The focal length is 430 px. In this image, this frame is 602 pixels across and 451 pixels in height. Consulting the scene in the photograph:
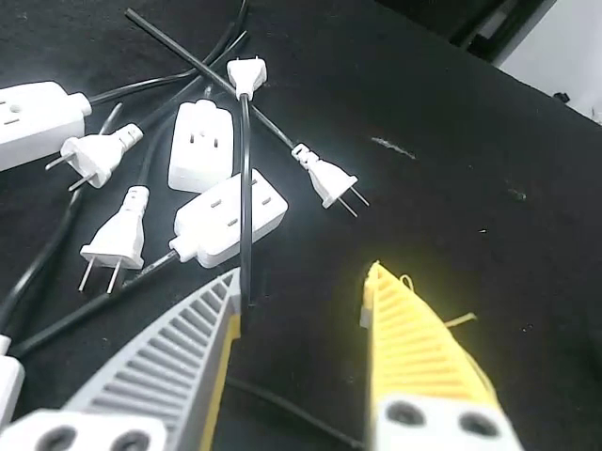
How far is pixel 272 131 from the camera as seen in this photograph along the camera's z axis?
250mm

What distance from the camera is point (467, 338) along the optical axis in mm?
222

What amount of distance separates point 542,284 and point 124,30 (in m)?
0.298

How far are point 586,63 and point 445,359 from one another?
5.982 feet

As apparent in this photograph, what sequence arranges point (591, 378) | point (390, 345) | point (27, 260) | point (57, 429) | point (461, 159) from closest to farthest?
point (57, 429) < point (390, 345) < point (27, 260) < point (591, 378) < point (461, 159)

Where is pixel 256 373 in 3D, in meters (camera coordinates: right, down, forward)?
(-0.014, 0.065, 0.180)

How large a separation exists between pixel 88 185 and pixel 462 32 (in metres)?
0.540

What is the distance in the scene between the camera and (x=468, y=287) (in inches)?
9.48

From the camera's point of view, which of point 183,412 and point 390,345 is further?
point 390,345

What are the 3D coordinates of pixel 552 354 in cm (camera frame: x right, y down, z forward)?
(14.2, 7.4, 23.3)

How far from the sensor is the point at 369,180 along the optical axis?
0.263 meters

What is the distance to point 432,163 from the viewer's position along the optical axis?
0.290m

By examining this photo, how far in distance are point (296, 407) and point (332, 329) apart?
0.129ft

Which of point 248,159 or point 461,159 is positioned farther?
point 461,159

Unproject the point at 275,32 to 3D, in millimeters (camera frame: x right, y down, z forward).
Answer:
(-11, -138, 318)

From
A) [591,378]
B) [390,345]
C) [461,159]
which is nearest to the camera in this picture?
[390,345]

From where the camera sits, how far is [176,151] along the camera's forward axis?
20.3 cm

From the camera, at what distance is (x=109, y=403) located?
76 millimetres

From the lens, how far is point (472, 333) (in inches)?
8.83

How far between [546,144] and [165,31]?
0.995 feet

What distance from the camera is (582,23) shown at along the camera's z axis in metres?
1.455

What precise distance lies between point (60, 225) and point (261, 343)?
99 mm

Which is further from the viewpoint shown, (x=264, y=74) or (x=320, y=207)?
(x=264, y=74)
